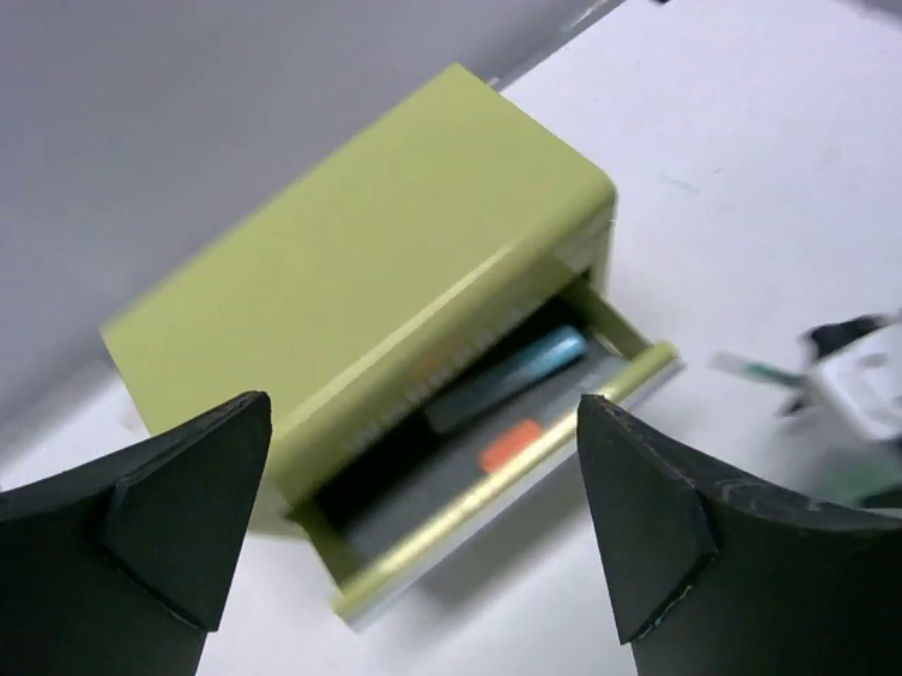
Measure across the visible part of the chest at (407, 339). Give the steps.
Real size ≈ 22.9 cm
Edge pixels: (285, 188), (529, 490)
Apparent size = √((529 − 285)² + (490 − 188)²) = 388 px
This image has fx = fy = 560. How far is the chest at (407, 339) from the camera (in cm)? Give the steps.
Distance = focal length × real size ÷ apparent size = 560 × 22.9 ÷ 388 = 33.1 cm
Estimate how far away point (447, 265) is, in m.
0.29
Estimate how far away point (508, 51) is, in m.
0.61
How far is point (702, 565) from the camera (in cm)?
7.7
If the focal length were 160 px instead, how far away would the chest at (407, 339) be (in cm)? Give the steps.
Distance = focal length × real size ÷ apparent size = 160 × 22.9 ÷ 388 = 9.4 cm
